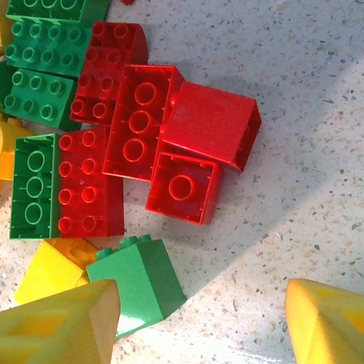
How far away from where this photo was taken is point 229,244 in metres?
0.16

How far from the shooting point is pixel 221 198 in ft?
0.54

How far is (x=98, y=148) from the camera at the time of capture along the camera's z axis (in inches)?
6.80

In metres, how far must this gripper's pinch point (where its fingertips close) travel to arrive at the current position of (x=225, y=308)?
0.07

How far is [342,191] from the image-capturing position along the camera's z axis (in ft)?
0.47

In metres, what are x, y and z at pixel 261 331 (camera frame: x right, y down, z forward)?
(0.041, 0.077, 0.150)

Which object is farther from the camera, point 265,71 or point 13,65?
point 13,65

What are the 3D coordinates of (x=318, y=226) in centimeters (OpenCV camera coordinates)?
(6.9, 2.2, 14.6)

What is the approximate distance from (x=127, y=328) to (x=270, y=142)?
0.12m

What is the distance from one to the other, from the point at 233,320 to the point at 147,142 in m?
0.11

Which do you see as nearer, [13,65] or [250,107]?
[250,107]

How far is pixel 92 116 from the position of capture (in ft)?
0.59

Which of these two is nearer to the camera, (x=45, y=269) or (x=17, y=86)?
(x=45, y=269)

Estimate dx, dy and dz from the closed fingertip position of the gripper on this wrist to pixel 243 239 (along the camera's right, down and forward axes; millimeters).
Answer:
(27, -5, 66)

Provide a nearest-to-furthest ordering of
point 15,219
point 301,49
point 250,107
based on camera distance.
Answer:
point 250,107 → point 301,49 → point 15,219

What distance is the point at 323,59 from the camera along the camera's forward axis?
15.5 cm

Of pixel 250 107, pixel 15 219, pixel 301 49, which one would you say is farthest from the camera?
pixel 15 219

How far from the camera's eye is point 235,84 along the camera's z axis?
0.559 feet

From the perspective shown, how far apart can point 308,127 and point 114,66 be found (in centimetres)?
11.5

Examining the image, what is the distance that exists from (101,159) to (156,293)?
0.261 feet

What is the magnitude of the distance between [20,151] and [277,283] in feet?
0.56

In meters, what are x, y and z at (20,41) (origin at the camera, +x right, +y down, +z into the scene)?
(-0.108, -0.094, 0.204)

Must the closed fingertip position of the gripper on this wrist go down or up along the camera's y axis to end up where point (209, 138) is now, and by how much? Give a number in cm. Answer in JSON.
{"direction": "up", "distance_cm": 5.6}

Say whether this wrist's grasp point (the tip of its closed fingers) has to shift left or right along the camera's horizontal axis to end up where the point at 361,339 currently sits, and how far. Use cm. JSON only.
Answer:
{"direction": "right", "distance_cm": 2.9}

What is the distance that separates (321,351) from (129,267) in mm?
97

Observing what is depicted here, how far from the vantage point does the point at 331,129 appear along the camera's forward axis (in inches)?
5.90

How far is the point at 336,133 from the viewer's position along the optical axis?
0.15 metres
